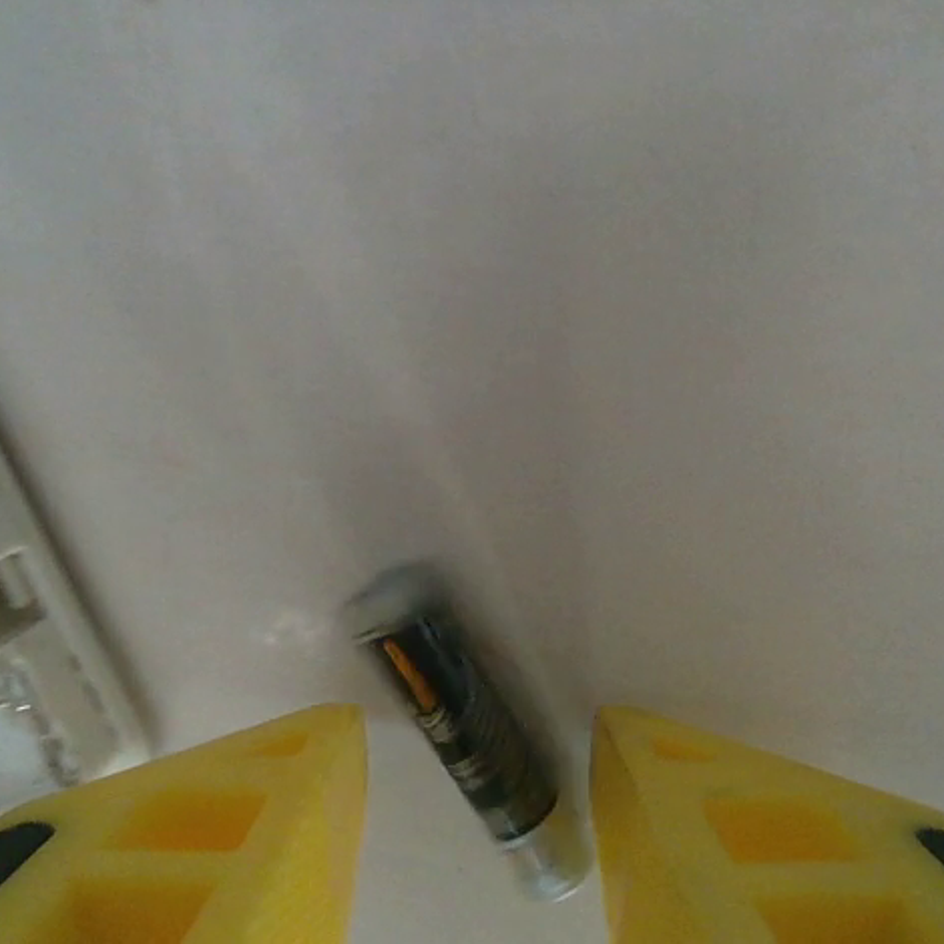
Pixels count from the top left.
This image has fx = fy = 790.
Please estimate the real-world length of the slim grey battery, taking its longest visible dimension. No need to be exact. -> 47 millimeters
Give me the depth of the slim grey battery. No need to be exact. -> 91 millimeters
